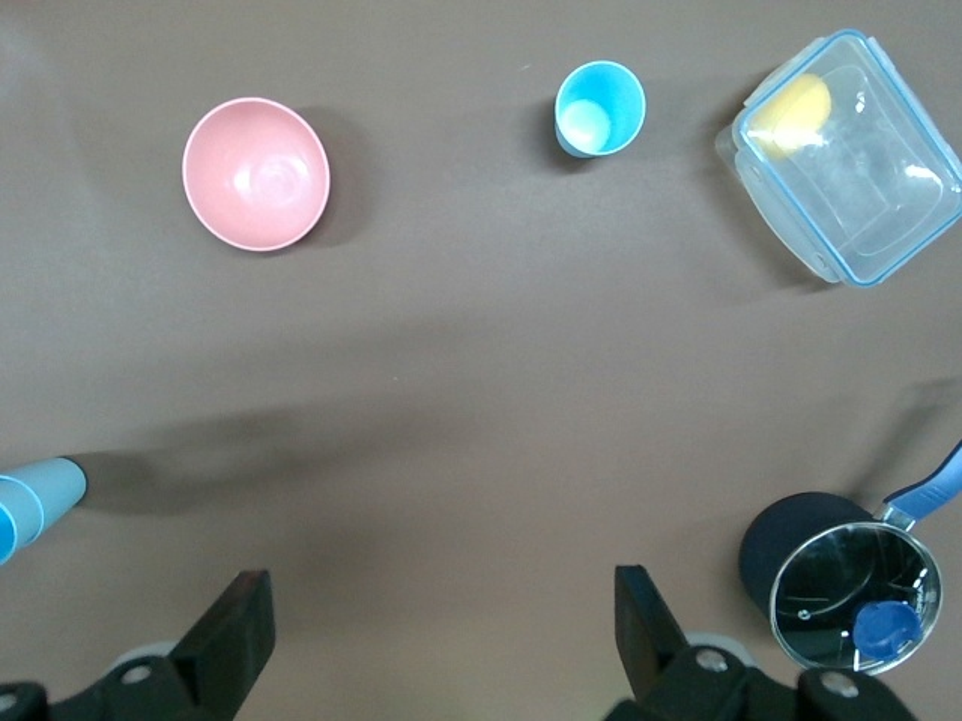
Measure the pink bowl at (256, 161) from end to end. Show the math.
Real size ≈ 13.6 cm
Edges: (201, 120), (310, 229)
Size in pixels = sqrt((310 - 201)^2 + (229 - 120)^2) = 154 px
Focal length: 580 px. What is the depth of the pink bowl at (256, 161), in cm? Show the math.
Depth = focal length * real size / size in pixels = 580 * 13.6 / 154 = 51.2 cm
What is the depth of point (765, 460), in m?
0.635
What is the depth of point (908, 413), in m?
0.625
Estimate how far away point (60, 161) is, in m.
0.576
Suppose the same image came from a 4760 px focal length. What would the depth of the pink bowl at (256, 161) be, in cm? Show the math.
Depth = focal length * real size / size in pixels = 4760 * 13.6 / 154 = 420.4 cm
